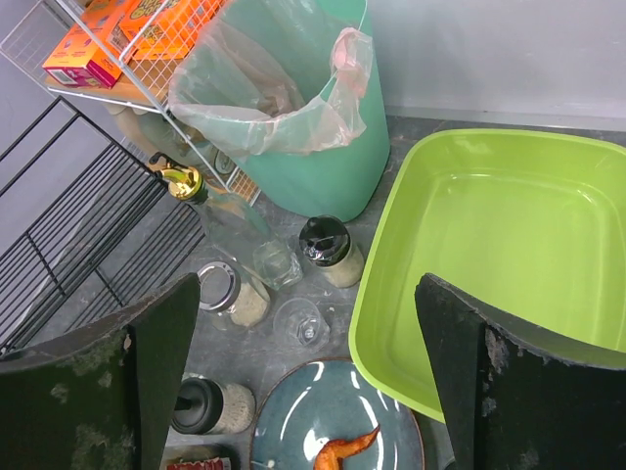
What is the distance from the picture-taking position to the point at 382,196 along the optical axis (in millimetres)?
600

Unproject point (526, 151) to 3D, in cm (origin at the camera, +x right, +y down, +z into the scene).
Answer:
(27.9, -10.9, 49.2)

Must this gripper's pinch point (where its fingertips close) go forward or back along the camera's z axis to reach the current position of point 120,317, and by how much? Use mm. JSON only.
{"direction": "back", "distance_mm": 49}

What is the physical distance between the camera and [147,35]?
49.7cm

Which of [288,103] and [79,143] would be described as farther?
[79,143]

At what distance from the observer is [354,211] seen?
57.3 cm

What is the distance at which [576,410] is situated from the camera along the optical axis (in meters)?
0.06

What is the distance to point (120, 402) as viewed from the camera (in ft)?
0.29

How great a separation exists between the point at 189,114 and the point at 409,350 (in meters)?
0.39

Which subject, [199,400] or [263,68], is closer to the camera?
[199,400]

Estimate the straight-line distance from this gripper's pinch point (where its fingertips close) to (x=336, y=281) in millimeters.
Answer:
390

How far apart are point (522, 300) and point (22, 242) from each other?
0.91 m

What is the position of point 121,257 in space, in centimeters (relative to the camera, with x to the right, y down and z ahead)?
(-36.2, 4.1, 72.6)

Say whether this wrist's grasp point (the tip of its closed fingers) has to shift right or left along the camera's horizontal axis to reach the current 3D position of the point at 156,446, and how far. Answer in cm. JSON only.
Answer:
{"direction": "left", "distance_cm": 4.2}

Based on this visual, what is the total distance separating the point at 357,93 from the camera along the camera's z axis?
372mm

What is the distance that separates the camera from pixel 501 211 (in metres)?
0.52

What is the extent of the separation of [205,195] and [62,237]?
60.5cm

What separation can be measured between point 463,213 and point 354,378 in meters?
0.27

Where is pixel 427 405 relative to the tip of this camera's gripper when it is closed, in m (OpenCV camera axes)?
(0.122, 0.157, 0.241)

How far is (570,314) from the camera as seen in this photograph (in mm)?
445

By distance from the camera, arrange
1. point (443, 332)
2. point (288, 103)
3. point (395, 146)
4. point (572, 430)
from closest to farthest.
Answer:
point (572, 430) → point (443, 332) → point (288, 103) → point (395, 146)

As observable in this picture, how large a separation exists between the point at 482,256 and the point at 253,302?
0.32m

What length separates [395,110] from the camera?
67.0cm

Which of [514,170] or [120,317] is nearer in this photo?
[120,317]

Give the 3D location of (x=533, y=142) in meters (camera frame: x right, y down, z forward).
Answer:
(0.279, -0.117, 0.476)

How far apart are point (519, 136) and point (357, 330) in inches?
12.44

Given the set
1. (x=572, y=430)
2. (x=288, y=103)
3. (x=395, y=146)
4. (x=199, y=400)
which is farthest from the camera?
(x=395, y=146)
